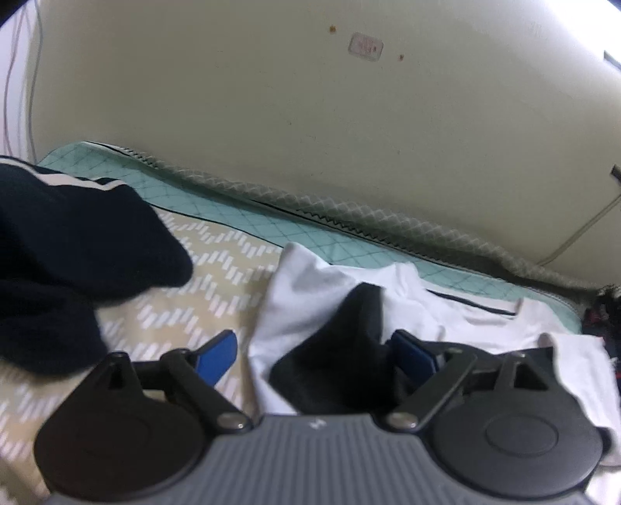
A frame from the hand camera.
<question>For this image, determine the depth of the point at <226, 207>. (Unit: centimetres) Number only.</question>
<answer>31.2</answer>
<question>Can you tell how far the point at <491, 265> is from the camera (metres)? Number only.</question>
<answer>0.340</answer>
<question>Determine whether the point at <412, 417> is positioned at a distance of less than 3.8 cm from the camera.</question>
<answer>no</answer>
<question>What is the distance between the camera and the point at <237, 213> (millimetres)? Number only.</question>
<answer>306</answer>
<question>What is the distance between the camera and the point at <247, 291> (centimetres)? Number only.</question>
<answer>22.1</answer>
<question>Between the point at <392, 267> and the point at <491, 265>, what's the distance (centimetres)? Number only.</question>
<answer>18.2</answer>
